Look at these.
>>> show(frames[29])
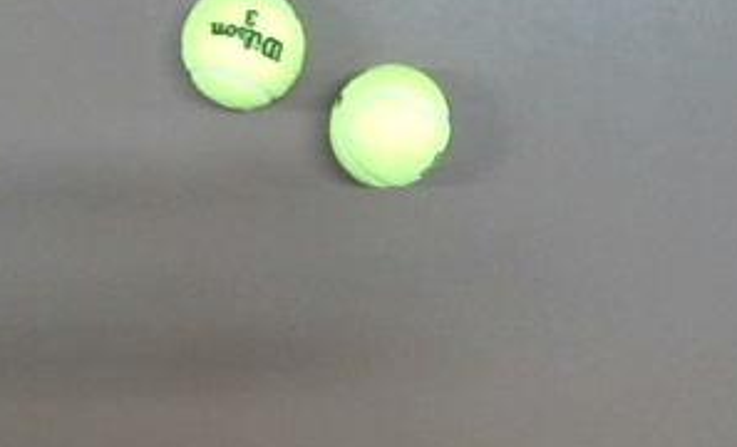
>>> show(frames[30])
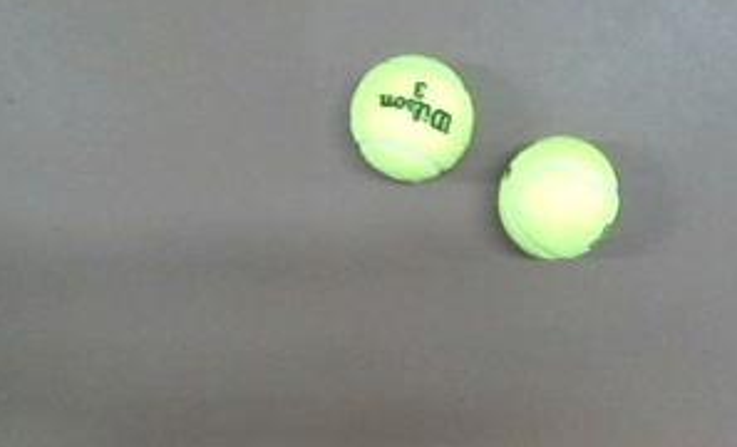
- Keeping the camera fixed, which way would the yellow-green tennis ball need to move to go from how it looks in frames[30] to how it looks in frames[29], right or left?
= left
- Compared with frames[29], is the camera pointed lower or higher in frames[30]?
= higher
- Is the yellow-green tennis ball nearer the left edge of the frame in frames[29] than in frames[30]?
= yes
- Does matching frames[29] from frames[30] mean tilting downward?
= yes
